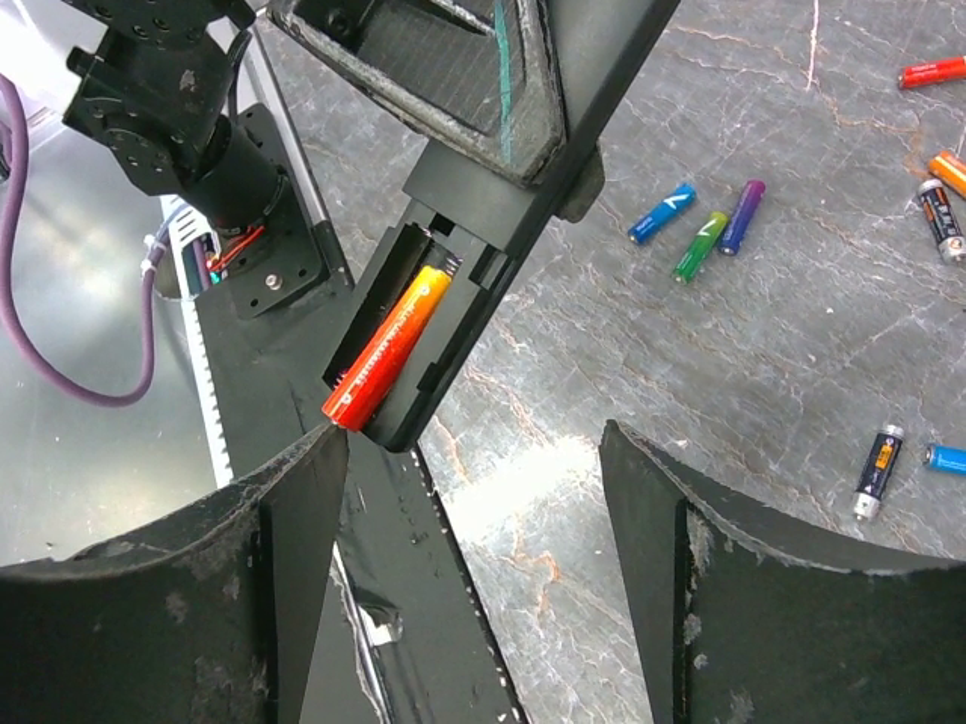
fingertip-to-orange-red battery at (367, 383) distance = 3.1 cm
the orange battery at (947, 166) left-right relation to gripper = right
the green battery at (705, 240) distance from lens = 30.9 cm
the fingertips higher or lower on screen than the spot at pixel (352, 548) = higher
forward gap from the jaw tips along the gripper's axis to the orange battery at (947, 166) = 16.9 cm
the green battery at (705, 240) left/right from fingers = 12.3 cm to the right
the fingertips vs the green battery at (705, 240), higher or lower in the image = lower
